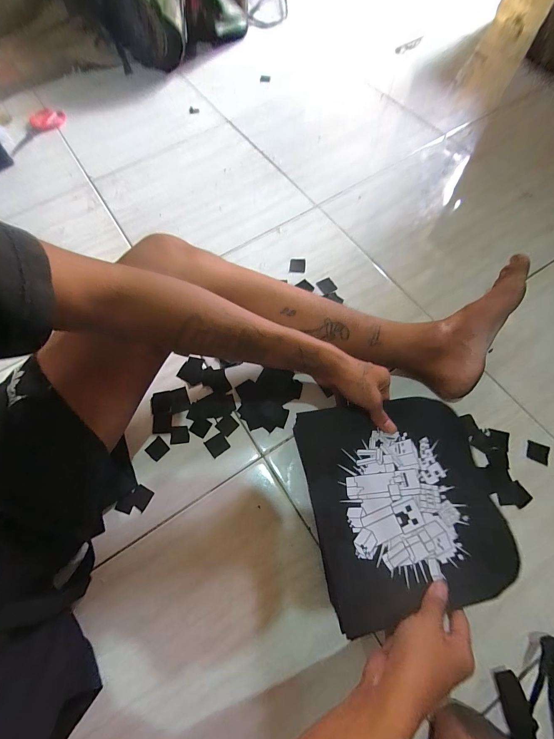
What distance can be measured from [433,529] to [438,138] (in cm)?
98.6

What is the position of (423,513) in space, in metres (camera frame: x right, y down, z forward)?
(0.190, 0.188, 0.389)

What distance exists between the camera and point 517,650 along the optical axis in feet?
1.237

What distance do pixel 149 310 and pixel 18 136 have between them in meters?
0.968

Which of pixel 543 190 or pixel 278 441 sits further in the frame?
pixel 543 190

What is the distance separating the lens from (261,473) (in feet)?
1.538

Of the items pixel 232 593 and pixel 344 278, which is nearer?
pixel 232 593

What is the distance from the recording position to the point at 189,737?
34.9 cm

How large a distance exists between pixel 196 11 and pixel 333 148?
513 millimetres

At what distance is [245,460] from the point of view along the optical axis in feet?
1.570

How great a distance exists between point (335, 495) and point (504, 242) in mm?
663

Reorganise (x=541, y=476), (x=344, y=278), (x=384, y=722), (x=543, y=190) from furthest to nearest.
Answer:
(x=543, y=190), (x=344, y=278), (x=541, y=476), (x=384, y=722)

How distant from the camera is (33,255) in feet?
0.714

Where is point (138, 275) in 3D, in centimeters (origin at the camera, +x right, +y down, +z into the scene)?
(-13.5, -9.1, 29.1)

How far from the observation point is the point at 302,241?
0.657 m

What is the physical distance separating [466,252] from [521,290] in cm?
20.7

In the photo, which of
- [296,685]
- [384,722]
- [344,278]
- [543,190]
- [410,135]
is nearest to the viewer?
[384,722]

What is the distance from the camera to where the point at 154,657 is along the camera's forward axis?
1.244 feet

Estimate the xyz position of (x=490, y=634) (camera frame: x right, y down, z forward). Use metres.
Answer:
(0.275, 0.342, 0.383)

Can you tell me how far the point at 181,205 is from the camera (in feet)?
2.337

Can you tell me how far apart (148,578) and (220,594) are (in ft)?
0.358

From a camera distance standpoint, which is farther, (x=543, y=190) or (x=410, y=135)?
(x=410, y=135)

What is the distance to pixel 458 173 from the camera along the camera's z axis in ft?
2.460
